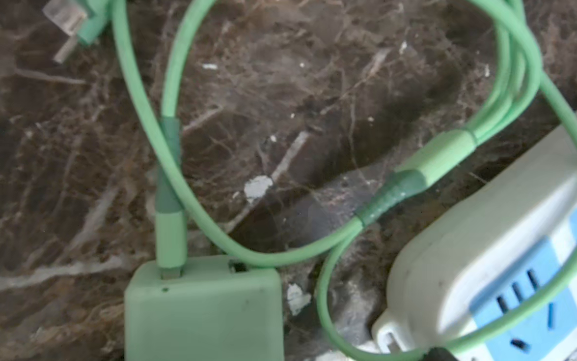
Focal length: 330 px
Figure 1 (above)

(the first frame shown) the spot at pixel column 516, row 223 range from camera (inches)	4.1
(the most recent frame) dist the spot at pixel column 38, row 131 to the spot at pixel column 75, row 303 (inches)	1.9
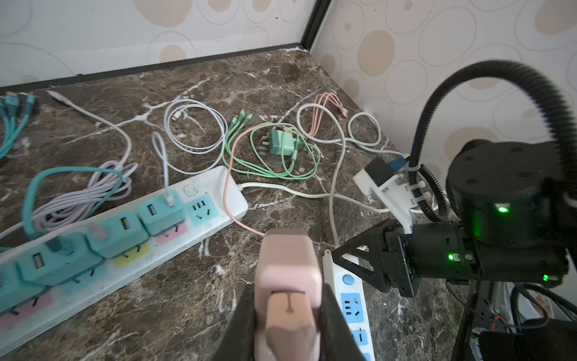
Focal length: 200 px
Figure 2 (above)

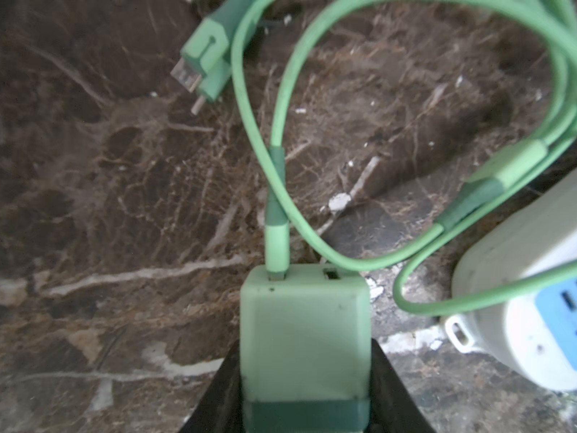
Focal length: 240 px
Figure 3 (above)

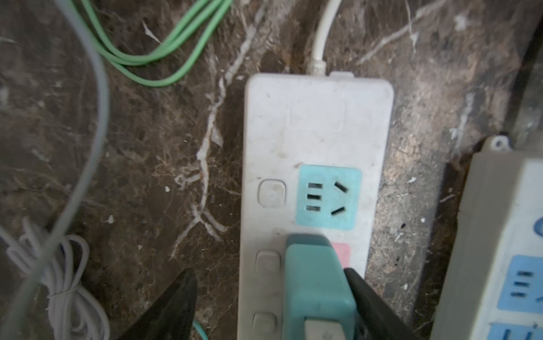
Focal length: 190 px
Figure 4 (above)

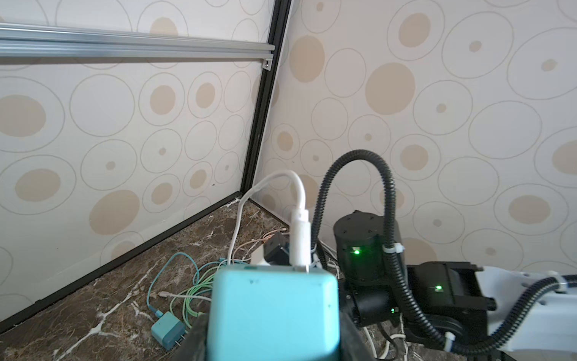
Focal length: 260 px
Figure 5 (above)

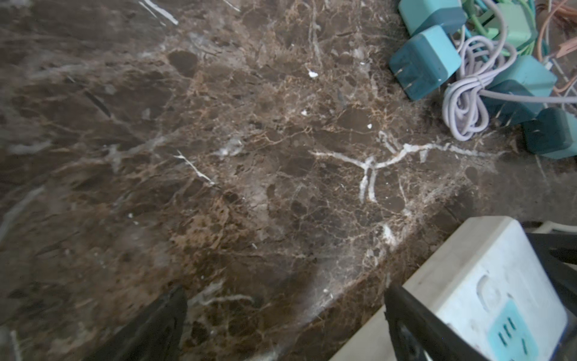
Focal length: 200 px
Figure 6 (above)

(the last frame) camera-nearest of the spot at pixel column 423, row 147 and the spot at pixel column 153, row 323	spot at pixel column 153, row 323
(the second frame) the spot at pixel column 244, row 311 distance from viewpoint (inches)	2.6
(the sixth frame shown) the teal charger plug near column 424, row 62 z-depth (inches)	6.1
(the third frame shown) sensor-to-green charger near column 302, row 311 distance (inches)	2.8
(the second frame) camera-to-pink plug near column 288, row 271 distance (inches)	2.8
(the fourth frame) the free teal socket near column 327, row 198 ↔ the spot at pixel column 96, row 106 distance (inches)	6.9
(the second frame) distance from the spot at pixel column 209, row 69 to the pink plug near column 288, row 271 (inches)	19.0
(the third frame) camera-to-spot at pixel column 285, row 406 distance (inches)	2.8
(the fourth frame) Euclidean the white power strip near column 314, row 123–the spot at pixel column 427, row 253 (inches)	5.1
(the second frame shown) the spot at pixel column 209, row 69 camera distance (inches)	17.4
